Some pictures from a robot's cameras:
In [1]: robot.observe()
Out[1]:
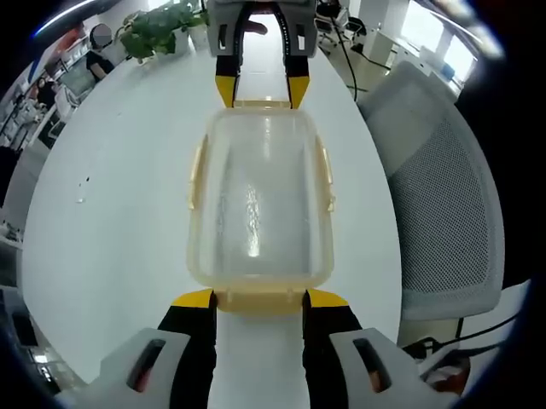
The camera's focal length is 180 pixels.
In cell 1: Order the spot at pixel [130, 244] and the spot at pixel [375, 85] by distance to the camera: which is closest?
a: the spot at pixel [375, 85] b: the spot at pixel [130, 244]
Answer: b
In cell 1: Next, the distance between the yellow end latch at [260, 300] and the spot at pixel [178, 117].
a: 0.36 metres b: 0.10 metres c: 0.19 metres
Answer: a
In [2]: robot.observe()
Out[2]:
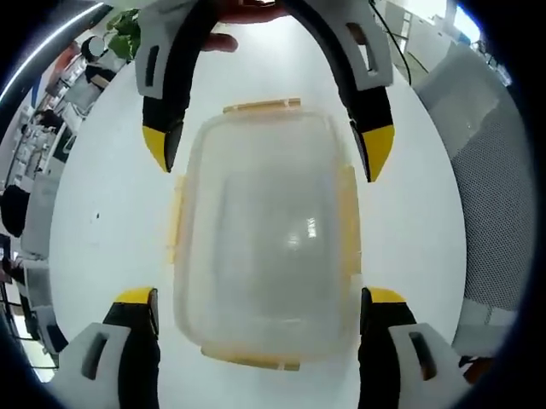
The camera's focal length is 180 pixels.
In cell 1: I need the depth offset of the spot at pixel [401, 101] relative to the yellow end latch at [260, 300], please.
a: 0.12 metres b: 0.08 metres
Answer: a
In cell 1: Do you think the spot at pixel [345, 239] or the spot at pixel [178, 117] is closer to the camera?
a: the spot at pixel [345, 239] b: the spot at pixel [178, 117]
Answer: a
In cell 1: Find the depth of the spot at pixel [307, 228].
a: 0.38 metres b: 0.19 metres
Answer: b
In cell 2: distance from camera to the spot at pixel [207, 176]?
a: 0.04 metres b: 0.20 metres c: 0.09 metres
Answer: b
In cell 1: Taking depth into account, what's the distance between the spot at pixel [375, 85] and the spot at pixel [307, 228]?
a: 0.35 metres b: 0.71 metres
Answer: a
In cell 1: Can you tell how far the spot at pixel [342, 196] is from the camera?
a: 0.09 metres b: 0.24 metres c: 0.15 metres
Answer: b
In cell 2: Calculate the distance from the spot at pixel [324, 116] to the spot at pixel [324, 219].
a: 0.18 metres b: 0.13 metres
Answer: b
